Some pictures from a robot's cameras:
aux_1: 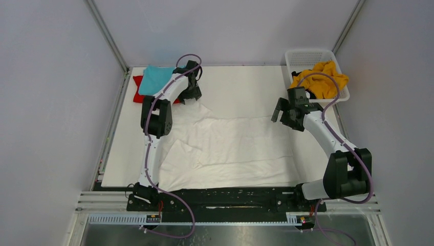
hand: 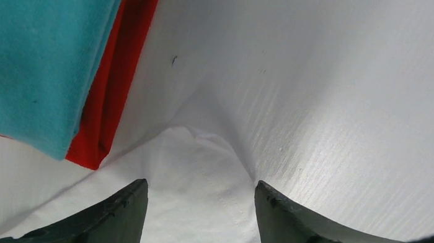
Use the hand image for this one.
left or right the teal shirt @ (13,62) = left
